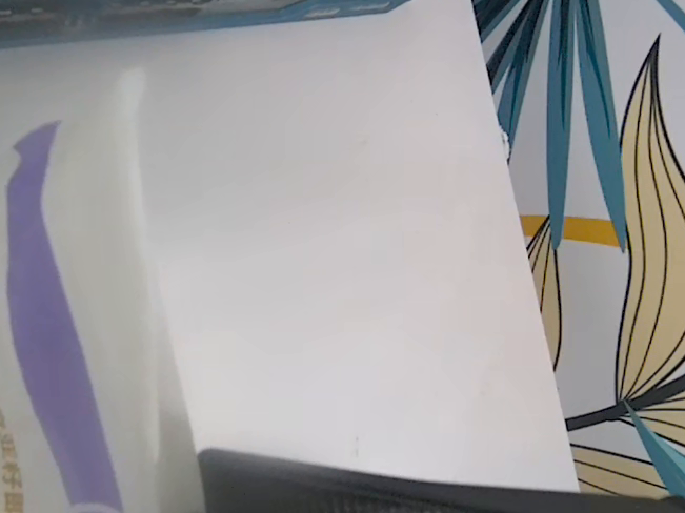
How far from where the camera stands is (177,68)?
0.348 metres

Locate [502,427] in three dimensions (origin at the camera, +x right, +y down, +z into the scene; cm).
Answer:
(9.2, 10.2, 48.2)

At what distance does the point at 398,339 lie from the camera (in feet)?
1.406

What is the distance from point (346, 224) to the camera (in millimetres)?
414

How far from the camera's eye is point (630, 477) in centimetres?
57.0

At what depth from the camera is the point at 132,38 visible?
0.331m

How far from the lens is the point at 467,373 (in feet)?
1.527

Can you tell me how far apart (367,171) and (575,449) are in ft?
0.943

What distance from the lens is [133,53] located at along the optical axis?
0.331 m

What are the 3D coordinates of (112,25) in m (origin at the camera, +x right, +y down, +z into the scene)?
(-0.104, -0.097, 0.310)

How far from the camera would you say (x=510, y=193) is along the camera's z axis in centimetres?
51.9

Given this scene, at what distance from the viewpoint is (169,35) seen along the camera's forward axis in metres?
0.348

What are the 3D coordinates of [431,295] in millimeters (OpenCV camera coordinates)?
(46, 24, 453)
